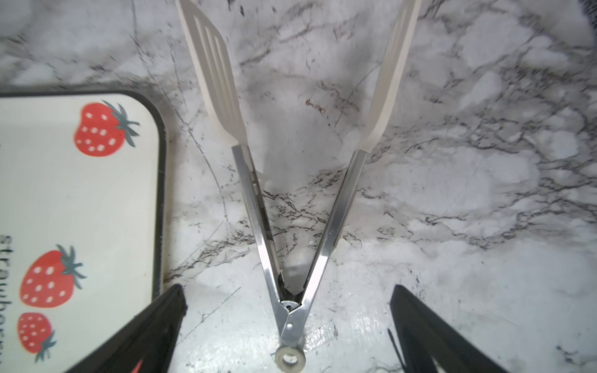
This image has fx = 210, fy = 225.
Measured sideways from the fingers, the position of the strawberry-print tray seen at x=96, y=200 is nineteen centimetres left.
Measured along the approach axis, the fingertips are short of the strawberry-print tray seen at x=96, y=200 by ten centimetres.
